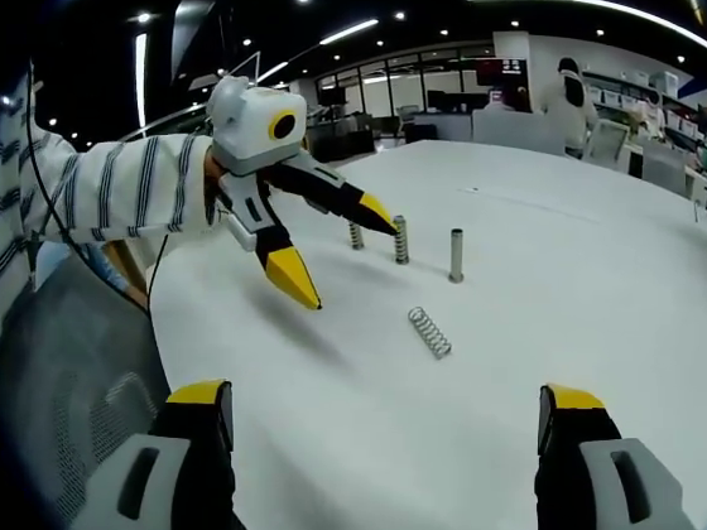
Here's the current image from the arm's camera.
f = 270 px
Query: What's the camera depth reading for the loose spring at (429,332)? Tell me briefly.
Result: Roughly 8.5 inches from the viewpoint.
Query: Given 29 inches, is the surface at (570,223) nearer the camera than that? (yes/no)
Result: Yes.
Query: Find the depth of the surface at (463,284). Tell me briefly.
Result: About 10.4 inches.
Query: Please report the distance between the lens and the bare metal pin at (457,254). Tell me briefly.
Result: 10.0 inches.
Query: Between the surface at (471,462) and the surface at (457,345), which is at greater depth? Tell me briefly.
Result: The surface at (457,345), it's more distant.
